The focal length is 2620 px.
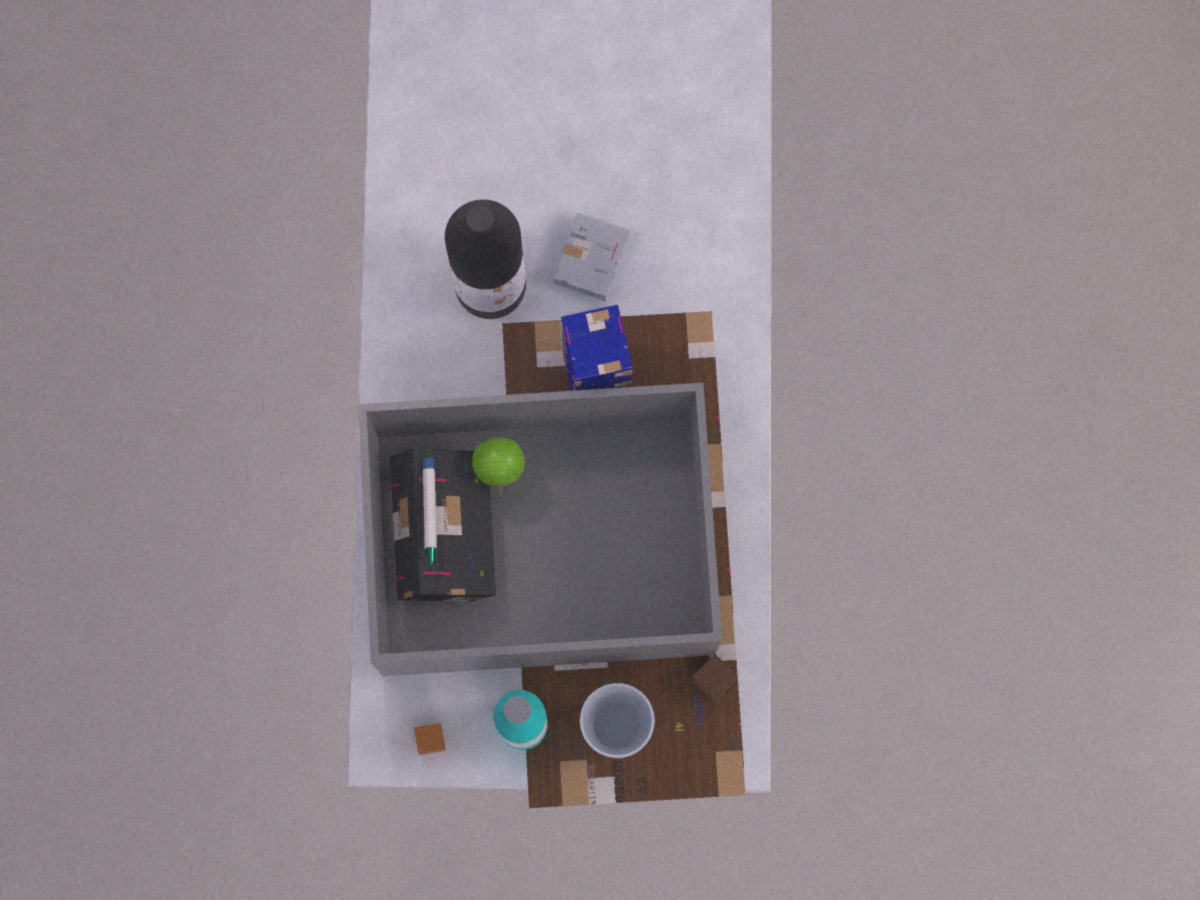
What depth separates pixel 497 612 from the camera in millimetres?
3157

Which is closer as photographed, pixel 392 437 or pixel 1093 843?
pixel 392 437

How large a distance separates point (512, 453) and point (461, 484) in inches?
3.01

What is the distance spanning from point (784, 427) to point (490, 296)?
103.8cm

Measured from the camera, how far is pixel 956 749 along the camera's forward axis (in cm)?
396.2

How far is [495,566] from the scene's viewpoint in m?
3.17

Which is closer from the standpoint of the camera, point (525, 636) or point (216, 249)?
point (525, 636)

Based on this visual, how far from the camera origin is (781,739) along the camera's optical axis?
3964 mm

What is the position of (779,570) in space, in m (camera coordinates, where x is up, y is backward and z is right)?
(-0.184, -4.009, 0.274)

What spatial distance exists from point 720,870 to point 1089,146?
1.27 meters

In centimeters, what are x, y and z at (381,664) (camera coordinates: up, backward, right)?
(-24.6, -300.4, -25.0)

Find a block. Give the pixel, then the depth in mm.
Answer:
(714,677), 3109 mm

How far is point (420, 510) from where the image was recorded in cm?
307.8

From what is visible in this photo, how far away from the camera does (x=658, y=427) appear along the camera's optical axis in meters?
3.20

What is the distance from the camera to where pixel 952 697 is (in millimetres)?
3976

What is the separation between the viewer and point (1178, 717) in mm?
3972

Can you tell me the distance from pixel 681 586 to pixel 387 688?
0.37 meters
